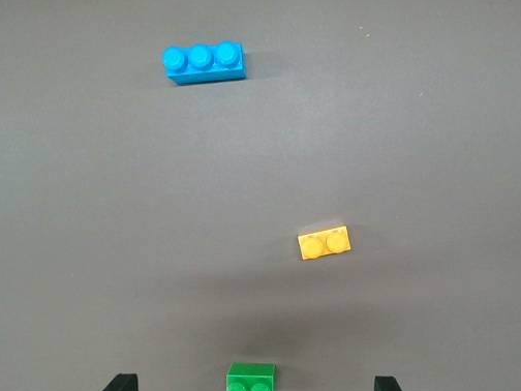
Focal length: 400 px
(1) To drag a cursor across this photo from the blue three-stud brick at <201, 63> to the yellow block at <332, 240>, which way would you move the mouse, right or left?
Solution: Right
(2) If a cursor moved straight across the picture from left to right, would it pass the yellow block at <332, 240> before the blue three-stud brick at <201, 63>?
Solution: No
